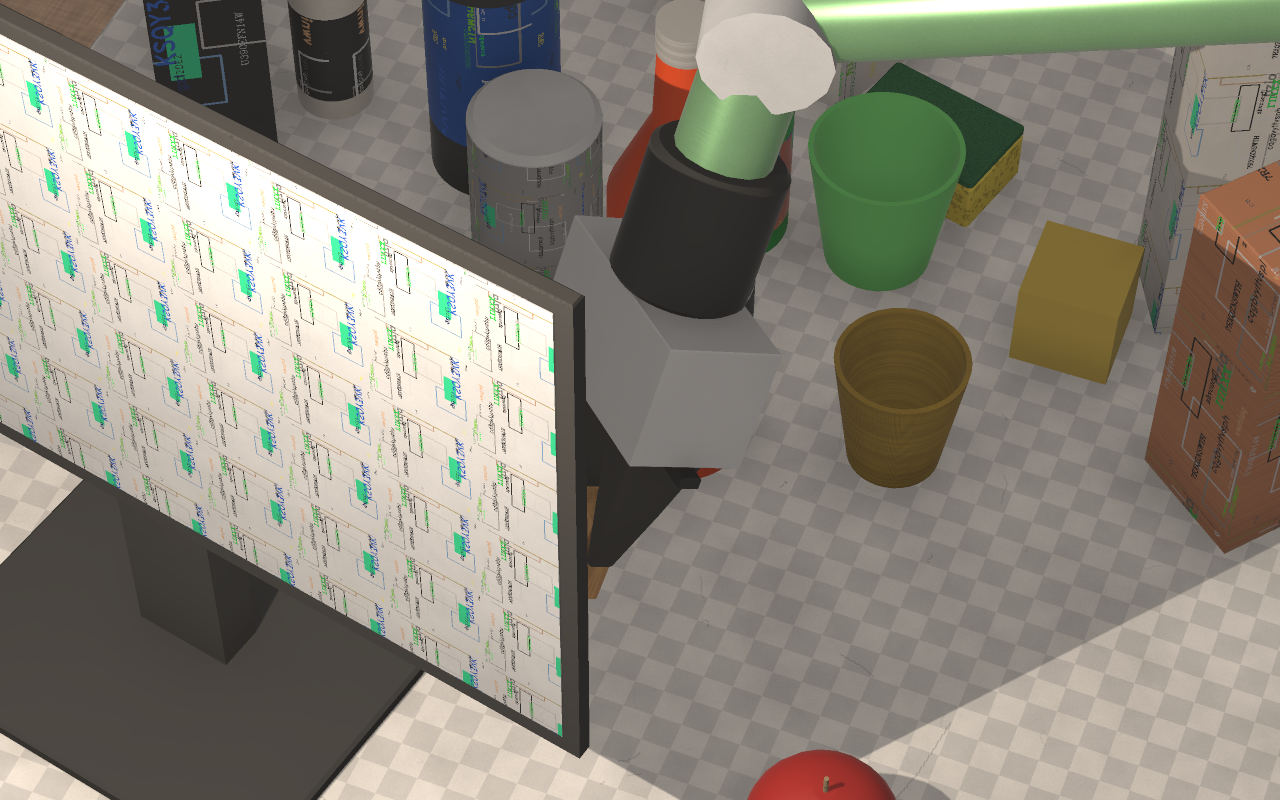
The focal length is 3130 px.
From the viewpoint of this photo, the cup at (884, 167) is 1.77 m away.
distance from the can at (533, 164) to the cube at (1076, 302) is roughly 0.30 m
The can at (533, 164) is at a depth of 1.67 m.
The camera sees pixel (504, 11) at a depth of 1.69 m.
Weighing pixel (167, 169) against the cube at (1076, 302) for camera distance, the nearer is pixel (167, 169).
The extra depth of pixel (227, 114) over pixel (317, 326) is 0.46 m.
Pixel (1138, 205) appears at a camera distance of 1.80 m.
